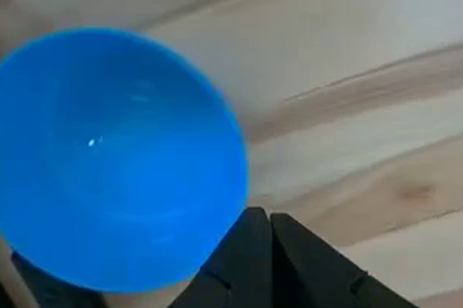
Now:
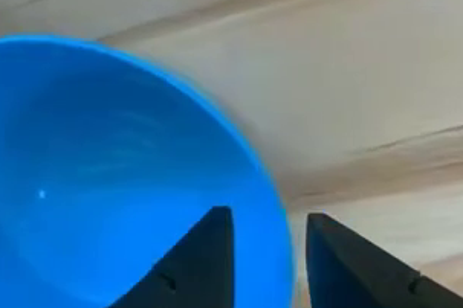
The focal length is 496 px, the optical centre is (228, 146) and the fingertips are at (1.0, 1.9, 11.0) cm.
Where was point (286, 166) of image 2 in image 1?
[246, 109]
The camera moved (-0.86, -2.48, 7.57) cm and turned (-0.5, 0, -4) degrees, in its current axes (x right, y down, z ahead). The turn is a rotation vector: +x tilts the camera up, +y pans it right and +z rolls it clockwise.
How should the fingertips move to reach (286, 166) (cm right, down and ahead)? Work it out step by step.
Match in image 1: (246, 109)
Lens distortion: small
With the camera's turn undone = (246, 109) rotated by (0.5, 0, 4) degrees = (249, 106)
Disparity in y = 106 − 166 = -60 px
Pixels from centre = 106 − 146 = -40 px
Depth = (focal length × move down − pixels from centre × move ahead) / disparity = (496 × (-2.48) − (-40) × 7.57) / (-60) = (-1230.08 − (-302.8)) / (-60) = -927.28 / (-60) = 15.5 cm
Right of the camera = (x − centre x) × depth / focal length = (286 − 228) × 15.5 / 496 = 1.8 cm
Down from the camera = (y − centre y) × depth / focal length = (166 − 146) × 15.5 / 496 = 0.6 cm
Offset = (right, down, depth) − fingertips = (1.8, 0.6, 15.5) − (1.0, 1.9, 11.0) = (0.8, -1.3, 4.5) cm
Between the fingers? no
